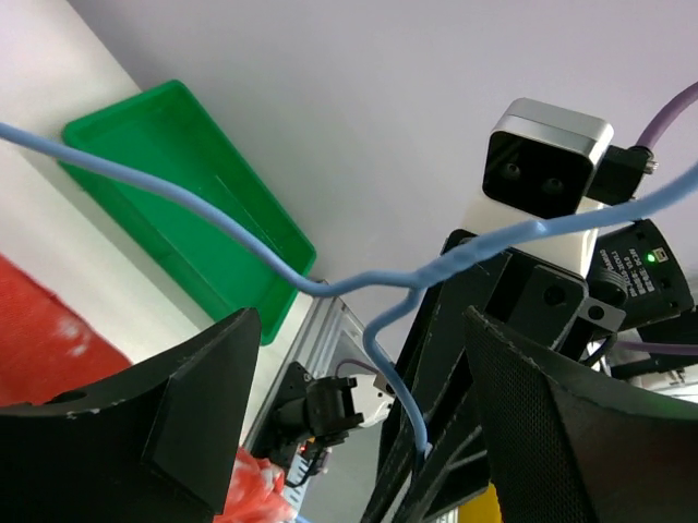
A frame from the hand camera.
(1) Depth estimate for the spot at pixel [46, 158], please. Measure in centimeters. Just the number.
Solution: 50.8
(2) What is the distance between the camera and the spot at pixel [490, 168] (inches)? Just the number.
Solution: 7.3
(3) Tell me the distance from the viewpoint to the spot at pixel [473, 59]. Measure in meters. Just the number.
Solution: 0.577
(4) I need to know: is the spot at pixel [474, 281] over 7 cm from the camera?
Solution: yes
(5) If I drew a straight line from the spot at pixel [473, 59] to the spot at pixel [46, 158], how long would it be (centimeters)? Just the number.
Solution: 56.0
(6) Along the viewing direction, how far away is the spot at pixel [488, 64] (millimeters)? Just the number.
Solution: 577
